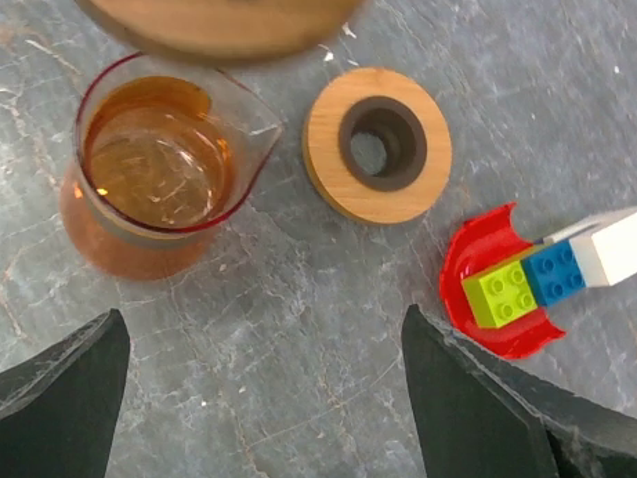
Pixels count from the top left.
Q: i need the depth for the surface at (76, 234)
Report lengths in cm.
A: Looks like 32.4 centimeters.
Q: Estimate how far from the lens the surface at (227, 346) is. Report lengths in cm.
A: Around 34.9 centimeters.
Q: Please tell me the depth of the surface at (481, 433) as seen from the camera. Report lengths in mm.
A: Roughly 96 millimeters.
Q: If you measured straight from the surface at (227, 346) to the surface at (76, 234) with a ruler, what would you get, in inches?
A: I get 4.2 inches.
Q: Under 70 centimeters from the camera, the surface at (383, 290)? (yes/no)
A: yes
